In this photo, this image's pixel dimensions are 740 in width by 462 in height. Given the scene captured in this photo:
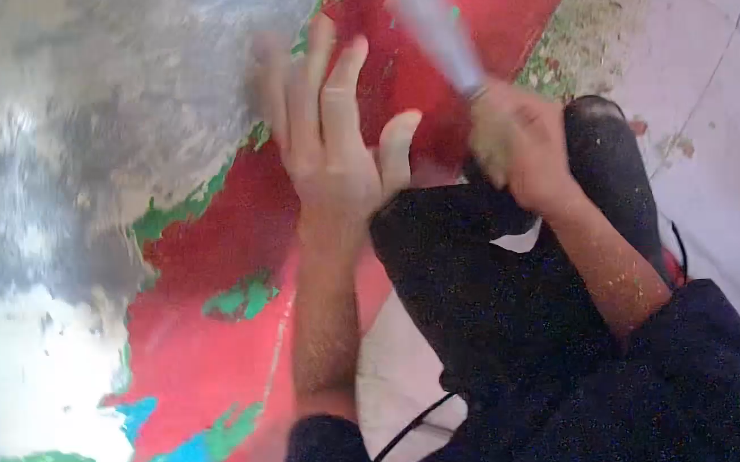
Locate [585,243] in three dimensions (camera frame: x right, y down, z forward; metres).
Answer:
(0.201, 0.014, 0.283)

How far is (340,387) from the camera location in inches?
13.30

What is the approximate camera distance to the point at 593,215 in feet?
0.88

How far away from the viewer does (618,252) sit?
27.2 cm

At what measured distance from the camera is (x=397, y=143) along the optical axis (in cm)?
21.0

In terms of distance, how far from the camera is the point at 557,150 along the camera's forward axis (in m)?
0.25

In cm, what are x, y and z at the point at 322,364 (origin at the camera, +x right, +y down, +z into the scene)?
(-5.2, 13.4, 33.4)

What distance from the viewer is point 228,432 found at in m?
0.69

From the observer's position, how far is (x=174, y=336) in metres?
0.36

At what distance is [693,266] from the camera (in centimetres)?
66.0

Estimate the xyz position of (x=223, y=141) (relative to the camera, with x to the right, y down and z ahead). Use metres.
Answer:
(-0.118, -0.069, 0.254)

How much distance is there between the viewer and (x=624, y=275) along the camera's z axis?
10.82 inches
